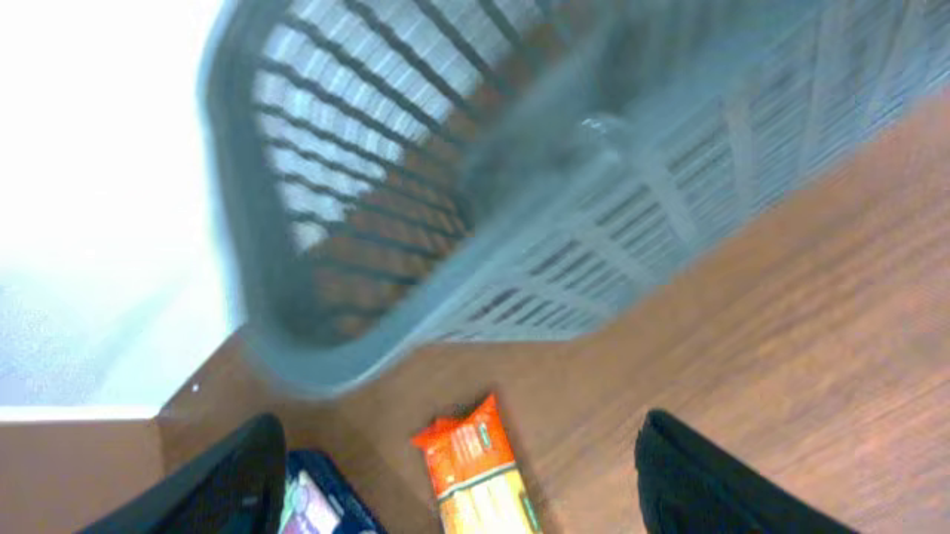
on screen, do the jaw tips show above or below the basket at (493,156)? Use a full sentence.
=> The jaw tips appear below the basket at (493,156) in the image.
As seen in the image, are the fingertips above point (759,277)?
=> No.
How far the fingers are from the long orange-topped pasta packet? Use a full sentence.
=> Measured at the fingertips, my distance to the long orange-topped pasta packet is 34 centimetres.
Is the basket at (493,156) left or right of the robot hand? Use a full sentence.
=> With the gripper as reference, the basket sits to the right.
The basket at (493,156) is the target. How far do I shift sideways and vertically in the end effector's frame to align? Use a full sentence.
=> In the gripper's own frame, pointing the fingers straight at the basket at (493,156) calls for a shift of 2 centimetres right and 4 centimetres down.
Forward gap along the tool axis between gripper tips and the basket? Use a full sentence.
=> The gripper's remaining advance to be level with the basket is 41 centimetres.
